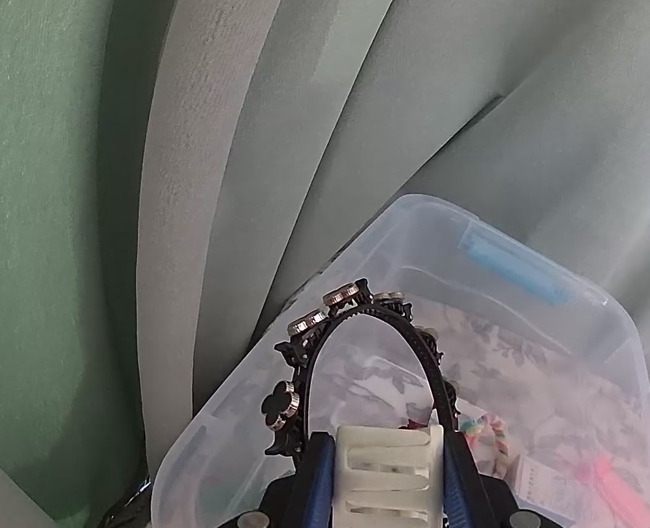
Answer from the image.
Seen from the camera, point column 598, row 463 lies at a depth of 13 inches.
Between point column 47, row 180 and point column 546, row 152, the one closer to the camera is point column 47, row 180.
Relative to the camera, point column 497, row 72 sits at a depth of 12 inches.
Seen from the camera, point column 574, row 346 lies at a depth of 12 inches.
Point column 319, row 25 is at a depth of 9 inches.
Point column 361, row 405 appears at a camera distance of 14 inches.
